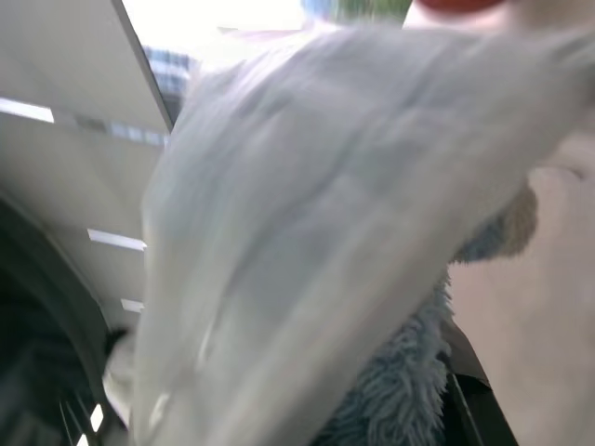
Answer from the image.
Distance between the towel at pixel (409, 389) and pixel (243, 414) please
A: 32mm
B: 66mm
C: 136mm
A
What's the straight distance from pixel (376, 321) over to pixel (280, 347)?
19mm
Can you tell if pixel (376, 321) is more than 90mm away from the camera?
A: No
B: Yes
A
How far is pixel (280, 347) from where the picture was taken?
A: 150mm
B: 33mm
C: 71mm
C
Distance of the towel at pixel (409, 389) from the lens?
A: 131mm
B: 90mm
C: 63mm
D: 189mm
C
